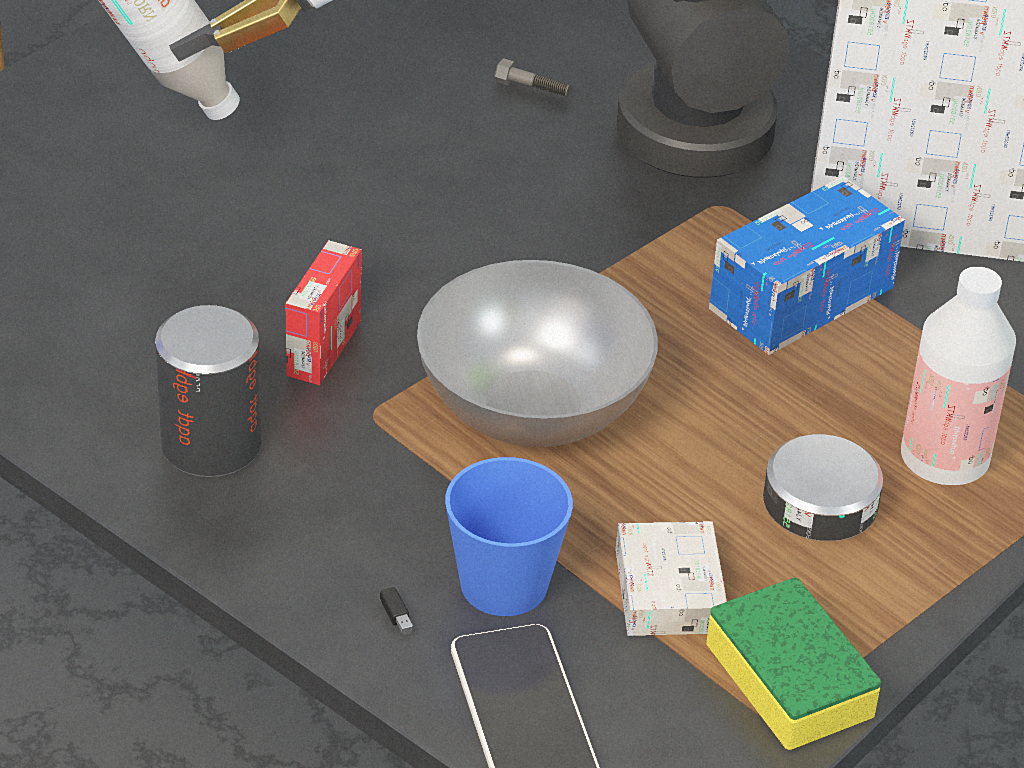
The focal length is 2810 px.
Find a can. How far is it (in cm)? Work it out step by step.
Location: (822, 487)
Endpoints: (765, 479), (880, 496)
Apparent size = sqrt((880 - 765)**2 + (496 - 479)**2) = 116 px
Physical size ~ 8.4 cm
Distance from the camera = focal length * physical size / apparent size = 2810 * 8.4 / 116 = 203.5 cm
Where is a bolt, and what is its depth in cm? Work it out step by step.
Location: (529, 78)
Endpoints: (496, 69), (570, 90)
Apparent size = sqrt((570 - 496)**2 + (90 - 69)**2) = 77 px
Physical size ~ 6.8 cm
Distance from the camera = focal length * physical size / apparent size = 2810 * 6.8 / 77 = 248.2 cm
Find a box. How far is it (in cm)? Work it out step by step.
Location: (668, 576)
Endpoints: (620, 579), (722, 577)
Apparent size = sqrt((722 - 620)**2 + (579 - 577)**2) = 102 px
Physical size ~ 7.2 cm
Distance from the camera = focal length * physical size / apparent size = 2810 * 7.2 / 102 = 198.4 cm
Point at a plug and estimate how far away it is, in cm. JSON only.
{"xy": [396, 609], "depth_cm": 196.2}
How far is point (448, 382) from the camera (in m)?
2.122
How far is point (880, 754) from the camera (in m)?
2.729
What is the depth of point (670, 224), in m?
2.313
